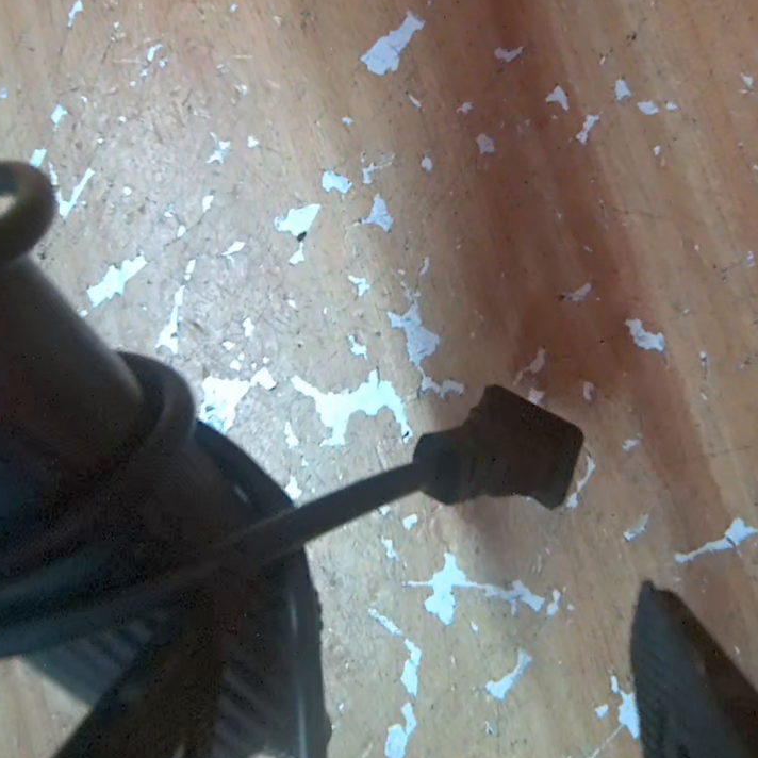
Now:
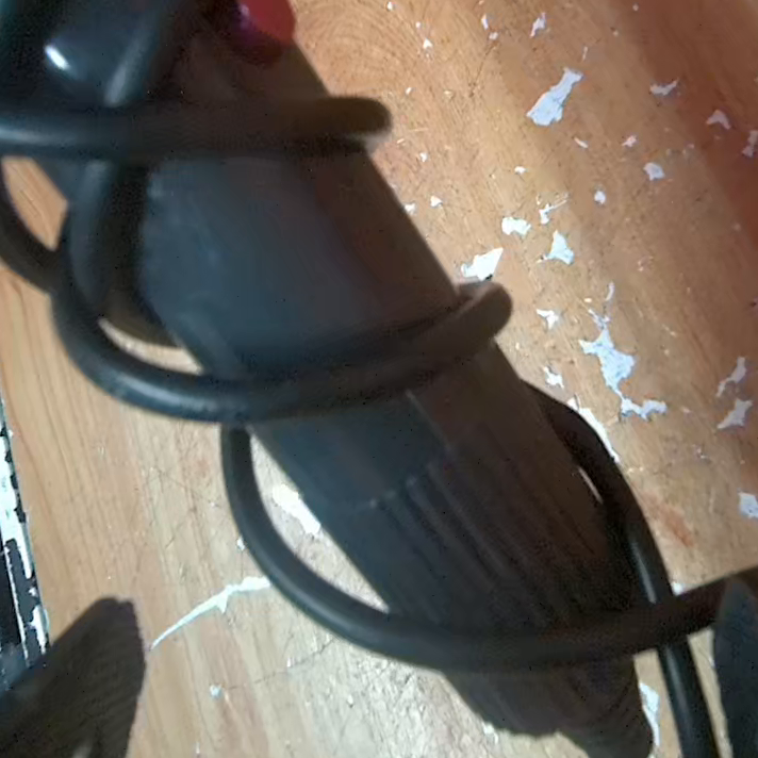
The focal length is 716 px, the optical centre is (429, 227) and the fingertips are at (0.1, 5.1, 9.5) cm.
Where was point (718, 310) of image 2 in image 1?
[527, 299]
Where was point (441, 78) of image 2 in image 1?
out of view
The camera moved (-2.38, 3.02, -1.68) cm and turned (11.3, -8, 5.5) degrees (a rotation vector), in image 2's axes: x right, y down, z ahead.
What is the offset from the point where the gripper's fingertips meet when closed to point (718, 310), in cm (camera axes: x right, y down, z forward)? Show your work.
In image 1: (527, 299)
Lens distortion: small
With the camera's turn undone = (527, 299) rotated by (-11.3, 8, -5.5) degrees = (652, 435)
Disparity in y = 435 - 310 = 125 px
Pixels from centre = 435 - 227 = 208 px
Depth = (focal length × move down - pixels from centre × move ahead) / disparity = (716 × 3.02 - 208 × (-1.68)) / 125 = (2162.32 - (-349.44)) / 125 = 2511.76 / 125 = 20.1 cm
Right of the camera = (x - centre x) × depth / focal length = (718 - 429) × 20.1 / 716 = 8.1 cm
Down from the camera = (y - centre y) × depth / focal length = (310 - 227) × 20.1 / 716 = 2.3 cm
Offset = (right, down, depth) - fingertips = (8.1, 2.3, 20.1) - (0.1, 5.1, 9.5) = (8.0, -2.8, 10.6) cm
Between the fingers? no
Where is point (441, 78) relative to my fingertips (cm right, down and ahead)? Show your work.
In image 1: out of view, so can't triangulate
Depth by eye ≈ 24.0 cm
Right of the camera ≈ 0.4 cm
Down from the camera ≈ -4.7 cm
Offset = (right, down, depth) - fingertips = (0.4, -4.7, 24.0) - (0.1, 5.1, 9.5) = (0.3, -9.8, 14.5) cm
Between the fingers? no
